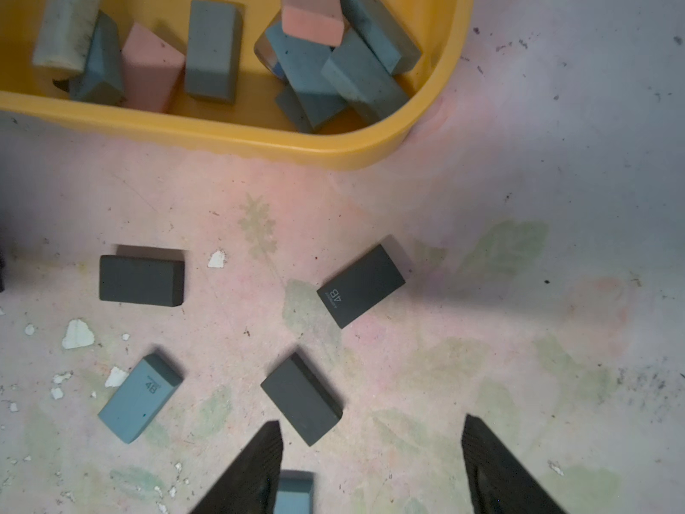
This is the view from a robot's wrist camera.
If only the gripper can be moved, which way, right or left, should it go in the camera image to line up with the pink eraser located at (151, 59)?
left
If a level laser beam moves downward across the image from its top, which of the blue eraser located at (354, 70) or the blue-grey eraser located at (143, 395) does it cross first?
the blue eraser
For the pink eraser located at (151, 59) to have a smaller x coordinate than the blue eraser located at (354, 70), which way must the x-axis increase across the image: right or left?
right
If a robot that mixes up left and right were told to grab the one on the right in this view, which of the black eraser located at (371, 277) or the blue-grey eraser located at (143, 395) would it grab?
the blue-grey eraser
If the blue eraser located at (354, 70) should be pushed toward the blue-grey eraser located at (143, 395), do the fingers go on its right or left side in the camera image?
right
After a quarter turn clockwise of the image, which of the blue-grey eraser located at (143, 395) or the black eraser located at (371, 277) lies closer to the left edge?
the blue-grey eraser
